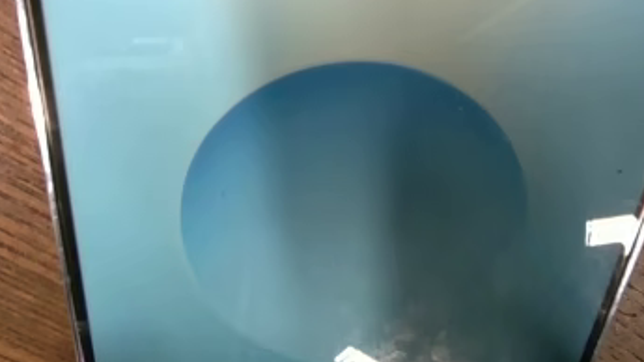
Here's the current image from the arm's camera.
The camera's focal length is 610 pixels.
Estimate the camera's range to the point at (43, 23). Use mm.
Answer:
approx. 70 mm
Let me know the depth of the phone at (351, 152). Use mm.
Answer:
approx. 76 mm
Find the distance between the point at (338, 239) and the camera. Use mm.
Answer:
approx. 80 mm
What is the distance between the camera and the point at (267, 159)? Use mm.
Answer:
approx. 76 mm
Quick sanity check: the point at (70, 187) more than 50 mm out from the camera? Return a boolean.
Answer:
true
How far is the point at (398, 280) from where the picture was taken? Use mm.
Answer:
approx. 83 mm
